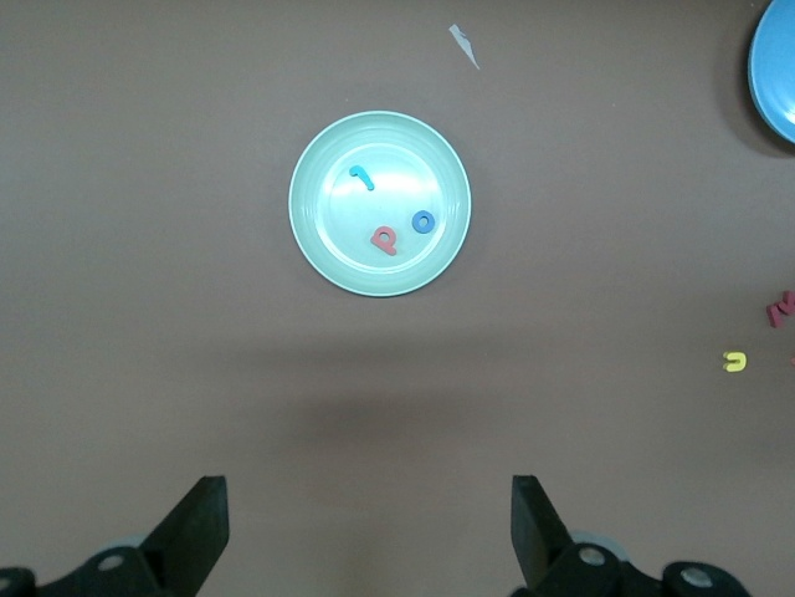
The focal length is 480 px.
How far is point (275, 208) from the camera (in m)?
0.541
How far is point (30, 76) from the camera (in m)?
0.512
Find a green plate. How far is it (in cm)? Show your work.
Pixel: (379, 187)
Edge pixels: (357, 293), (402, 114)
Apparent span = √((402 − 357)² + (293 − 114)²) = 185 px
Physical span ≈ 19.8 cm
Depth = focal length × physical span ÷ apparent span = 480 × 19.8 ÷ 185 = 51.4 cm
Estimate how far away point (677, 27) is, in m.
0.535
